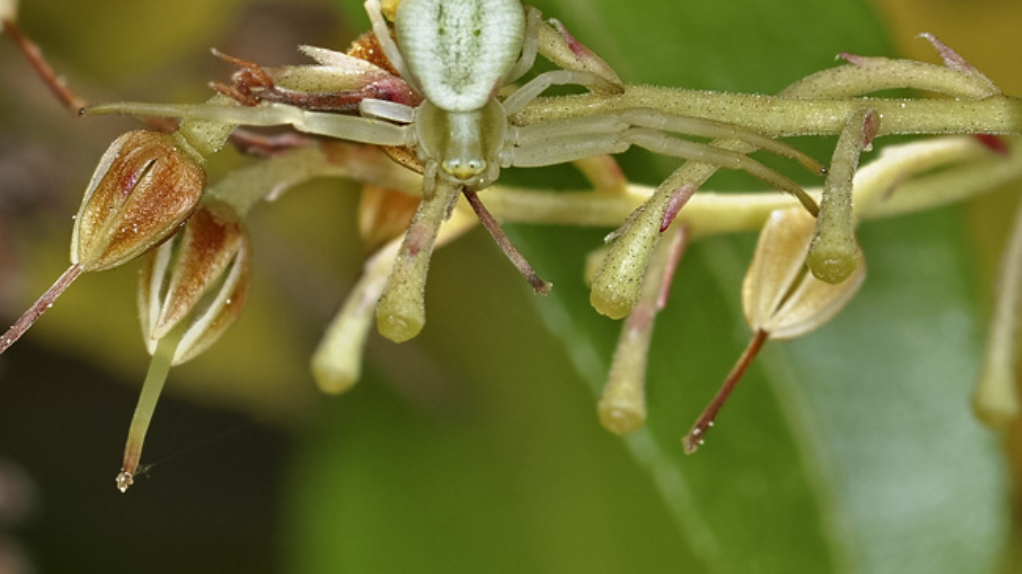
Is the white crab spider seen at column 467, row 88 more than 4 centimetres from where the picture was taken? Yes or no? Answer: yes
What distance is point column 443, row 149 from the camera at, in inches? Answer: 3.0 inches
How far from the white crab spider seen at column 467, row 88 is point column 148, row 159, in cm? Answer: 1.3 centimetres
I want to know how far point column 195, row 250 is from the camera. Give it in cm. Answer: 8.5 centimetres
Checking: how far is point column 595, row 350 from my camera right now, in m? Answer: 0.110 metres
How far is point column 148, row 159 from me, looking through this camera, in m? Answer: 0.081 metres
